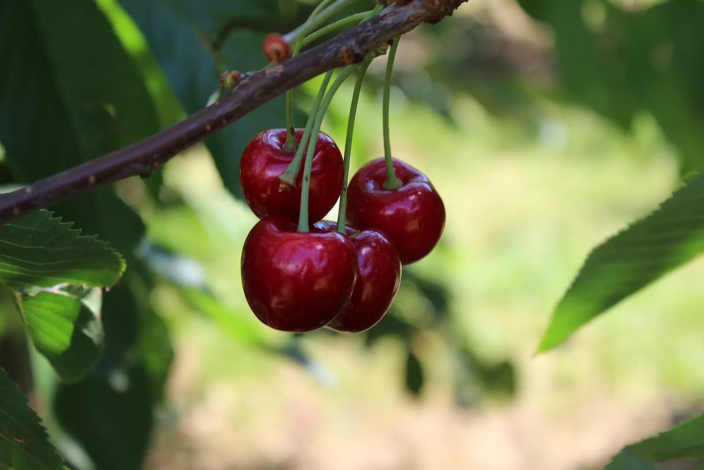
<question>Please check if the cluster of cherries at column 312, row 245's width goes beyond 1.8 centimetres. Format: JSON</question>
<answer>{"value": true}</answer>
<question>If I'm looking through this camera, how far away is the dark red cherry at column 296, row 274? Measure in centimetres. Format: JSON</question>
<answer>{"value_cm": 21.1}</answer>
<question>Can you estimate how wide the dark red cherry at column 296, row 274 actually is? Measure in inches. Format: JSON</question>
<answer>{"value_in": 0.9}</answer>
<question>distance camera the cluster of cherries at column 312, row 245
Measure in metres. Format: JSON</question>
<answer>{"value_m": 0.212}</answer>
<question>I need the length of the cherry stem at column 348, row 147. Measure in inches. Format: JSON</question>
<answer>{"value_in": 1.4}</answer>
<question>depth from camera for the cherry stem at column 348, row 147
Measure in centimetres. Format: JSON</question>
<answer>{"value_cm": 23.0}</answer>
